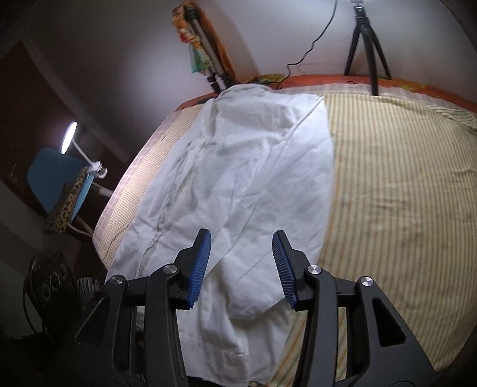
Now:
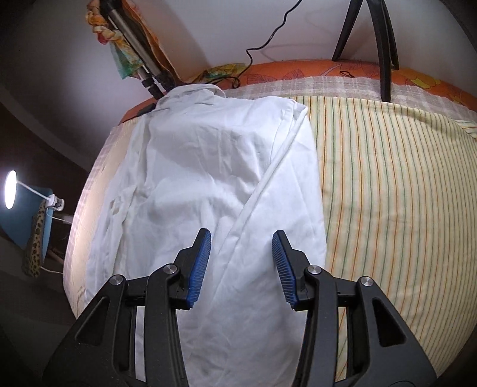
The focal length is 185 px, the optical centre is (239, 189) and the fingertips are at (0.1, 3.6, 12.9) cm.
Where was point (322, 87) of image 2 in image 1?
[335, 89]
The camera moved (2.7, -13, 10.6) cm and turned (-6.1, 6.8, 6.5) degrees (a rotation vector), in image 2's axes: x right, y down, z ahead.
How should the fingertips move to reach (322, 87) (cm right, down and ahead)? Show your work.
Match in image 1: (335, 89)
Lens distortion: too large to triangulate
Estimated depth: about 20.7 cm
Right of the camera: about 11.6 cm
Down from the camera: about -14.1 cm
From the fingertips = (right, down, depth) - fingertips = (11.6, -14.1, 20.7) - (0.1, 3.6, 12.9) = (11.5, -17.7, 7.8) cm
Between the fingers? no
